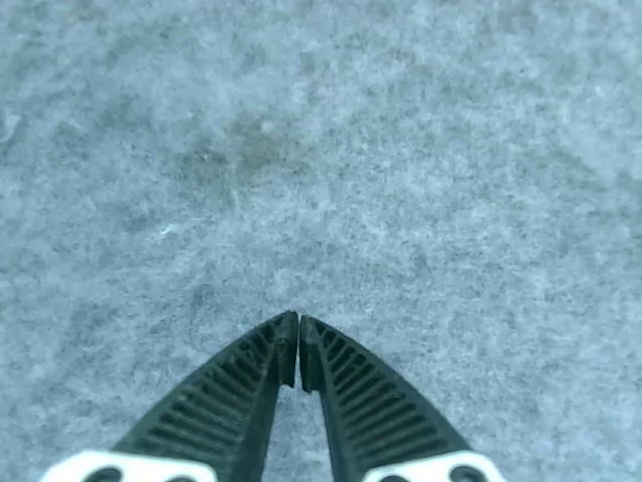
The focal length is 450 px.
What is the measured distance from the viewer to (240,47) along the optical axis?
0.153 m

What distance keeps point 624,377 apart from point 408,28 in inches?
4.89

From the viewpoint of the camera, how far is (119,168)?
150 mm

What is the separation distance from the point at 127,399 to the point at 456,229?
0.113 metres

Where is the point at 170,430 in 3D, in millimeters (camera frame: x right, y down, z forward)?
(-29, 34, 81)

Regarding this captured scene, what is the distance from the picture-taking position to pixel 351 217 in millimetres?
141

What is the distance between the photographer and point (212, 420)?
8.6 cm

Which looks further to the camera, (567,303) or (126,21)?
(126,21)

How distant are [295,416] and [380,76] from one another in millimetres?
109

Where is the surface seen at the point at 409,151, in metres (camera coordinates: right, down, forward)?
(0.024, -0.029, 0.143)

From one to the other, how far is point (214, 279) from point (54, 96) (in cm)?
8.6

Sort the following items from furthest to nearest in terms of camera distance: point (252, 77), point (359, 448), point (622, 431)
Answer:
point (252, 77), point (622, 431), point (359, 448)

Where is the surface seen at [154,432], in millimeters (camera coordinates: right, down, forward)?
(-32, 34, 82)

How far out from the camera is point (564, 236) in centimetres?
13.5

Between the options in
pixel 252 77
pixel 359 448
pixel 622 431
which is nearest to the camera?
pixel 359 448

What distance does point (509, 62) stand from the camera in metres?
0.145

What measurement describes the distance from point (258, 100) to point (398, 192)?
0.055 metres

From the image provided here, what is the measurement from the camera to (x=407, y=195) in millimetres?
141

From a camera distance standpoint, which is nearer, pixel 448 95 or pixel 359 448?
pixel 359 448

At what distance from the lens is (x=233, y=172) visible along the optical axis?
0.480 feet

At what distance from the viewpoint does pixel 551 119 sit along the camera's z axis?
141 millimetres

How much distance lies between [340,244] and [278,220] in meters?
0.021

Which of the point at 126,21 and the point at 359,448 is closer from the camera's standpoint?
the point at 359,448
